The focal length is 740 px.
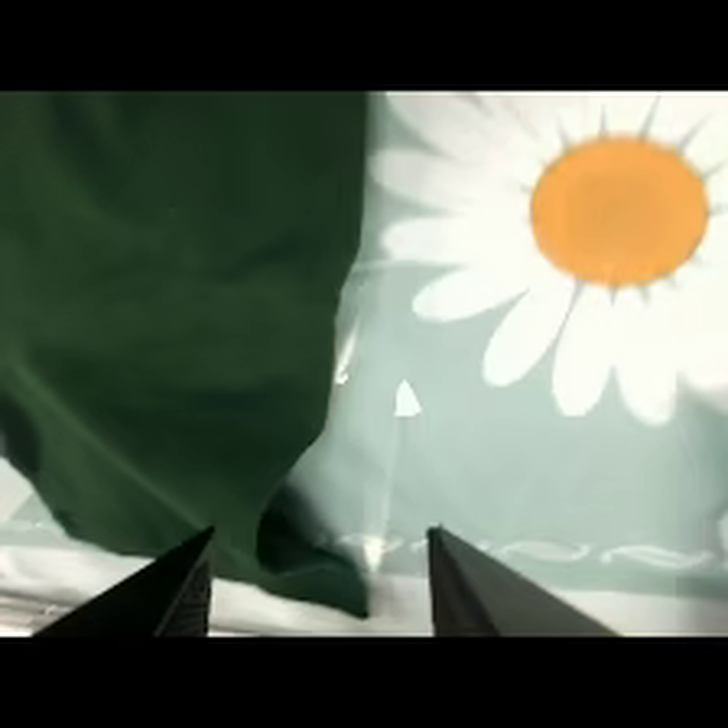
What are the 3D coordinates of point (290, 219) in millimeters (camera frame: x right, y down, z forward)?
(-7, -53, 215)

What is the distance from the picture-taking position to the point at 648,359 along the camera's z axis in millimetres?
201

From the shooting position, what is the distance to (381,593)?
345 millimetres

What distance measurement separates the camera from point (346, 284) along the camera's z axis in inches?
8.98

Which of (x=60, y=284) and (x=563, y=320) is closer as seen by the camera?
(x=563, y=320)

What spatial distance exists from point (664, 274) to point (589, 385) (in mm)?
41

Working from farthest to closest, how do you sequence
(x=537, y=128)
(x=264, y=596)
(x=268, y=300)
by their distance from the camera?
(x=264, y=596), (x=268, y=300), (x=537, y=128)

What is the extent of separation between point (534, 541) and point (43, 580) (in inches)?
14.29

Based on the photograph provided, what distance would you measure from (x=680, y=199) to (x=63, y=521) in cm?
36.7

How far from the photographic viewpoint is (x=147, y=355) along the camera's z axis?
0.287 meters

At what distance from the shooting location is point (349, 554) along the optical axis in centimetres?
33.4

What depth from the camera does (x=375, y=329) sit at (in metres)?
0.236

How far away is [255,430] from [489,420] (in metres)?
0.091

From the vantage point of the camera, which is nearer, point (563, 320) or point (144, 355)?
point (563, 320)

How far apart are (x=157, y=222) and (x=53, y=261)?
0.061 m

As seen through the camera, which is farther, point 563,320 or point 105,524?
point 105,524

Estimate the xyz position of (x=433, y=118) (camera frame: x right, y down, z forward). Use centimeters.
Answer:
(2.9, -7.0, 18.3)

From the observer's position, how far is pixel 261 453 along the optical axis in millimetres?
299

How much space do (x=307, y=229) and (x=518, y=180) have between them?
2.41 inches

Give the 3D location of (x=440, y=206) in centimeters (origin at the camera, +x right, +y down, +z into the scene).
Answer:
(3.3, -5.3, 19.7)

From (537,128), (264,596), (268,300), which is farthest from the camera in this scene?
(264,596)

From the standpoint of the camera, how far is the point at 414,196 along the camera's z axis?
199 mm

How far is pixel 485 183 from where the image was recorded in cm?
18.8
